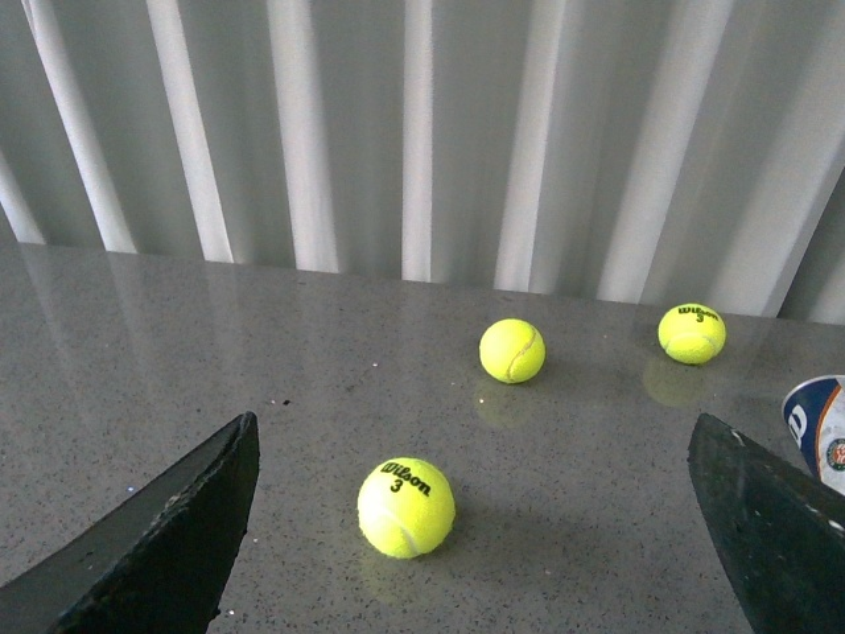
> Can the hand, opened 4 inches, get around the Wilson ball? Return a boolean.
True
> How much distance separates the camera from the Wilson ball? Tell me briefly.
Looking through the camera, the Wilson ball is about 13.5 inches away.
